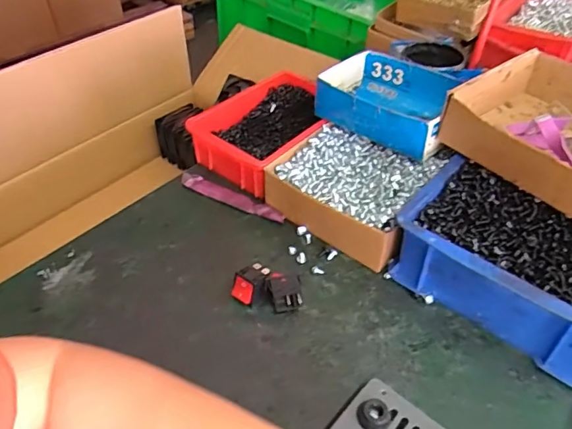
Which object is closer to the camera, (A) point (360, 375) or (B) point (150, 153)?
(A) point (360, 375)

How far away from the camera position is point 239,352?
17.28 inches

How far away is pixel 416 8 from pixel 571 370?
0.581 meters

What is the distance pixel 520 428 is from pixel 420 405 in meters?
0.079

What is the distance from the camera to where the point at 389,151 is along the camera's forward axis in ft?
1.879

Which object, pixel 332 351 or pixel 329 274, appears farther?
pixel 329 274

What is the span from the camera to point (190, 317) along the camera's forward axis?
469mm

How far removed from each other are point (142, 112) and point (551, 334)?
2.572 feet

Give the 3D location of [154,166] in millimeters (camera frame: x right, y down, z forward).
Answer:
(-260, -96, 984)

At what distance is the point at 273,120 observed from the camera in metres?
0.677

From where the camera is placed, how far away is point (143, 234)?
545mm

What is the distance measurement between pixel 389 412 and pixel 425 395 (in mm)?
45

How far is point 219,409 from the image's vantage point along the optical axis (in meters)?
0.297

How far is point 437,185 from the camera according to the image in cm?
49.3

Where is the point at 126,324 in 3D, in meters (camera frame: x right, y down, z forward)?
(-0.147, 0.102, 0.459)

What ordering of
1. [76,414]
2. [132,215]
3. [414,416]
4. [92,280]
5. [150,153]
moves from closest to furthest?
[76,414] → [414,416] → [92,280] → [132,215] → [150,153]

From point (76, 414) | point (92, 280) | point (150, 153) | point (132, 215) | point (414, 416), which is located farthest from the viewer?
point (150, 153)

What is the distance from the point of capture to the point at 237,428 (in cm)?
28.5

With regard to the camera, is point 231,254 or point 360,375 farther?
point 231,254

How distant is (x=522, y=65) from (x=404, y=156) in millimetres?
175

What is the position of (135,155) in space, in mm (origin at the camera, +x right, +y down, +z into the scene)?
(-294, -115, 970)

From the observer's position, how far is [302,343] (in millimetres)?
451

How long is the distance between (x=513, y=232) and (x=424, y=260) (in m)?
0.094
